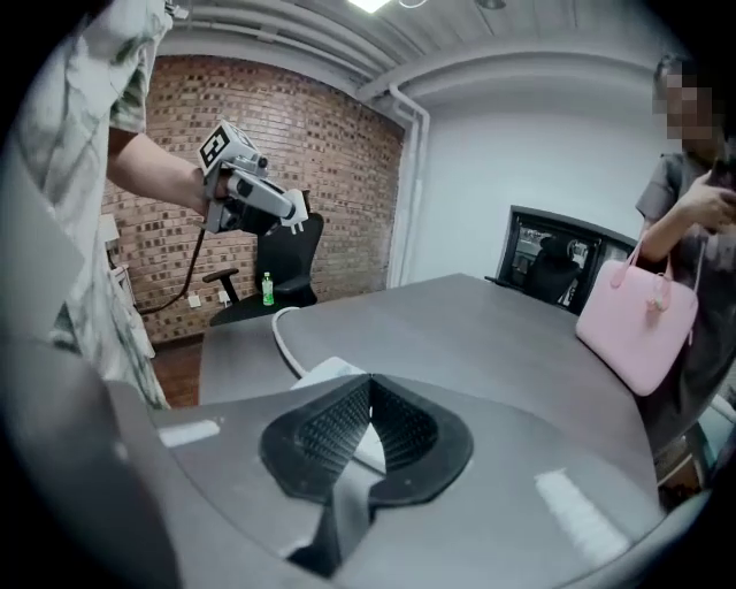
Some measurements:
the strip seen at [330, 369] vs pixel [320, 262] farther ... pixel [320, 262]
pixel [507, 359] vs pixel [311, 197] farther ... pixel [311, 197]
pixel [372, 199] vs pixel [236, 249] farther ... pixel [372, 199]
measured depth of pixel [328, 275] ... 166 centimetres
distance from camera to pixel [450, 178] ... 136 centimetres
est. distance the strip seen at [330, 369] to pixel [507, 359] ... 33 centimetres
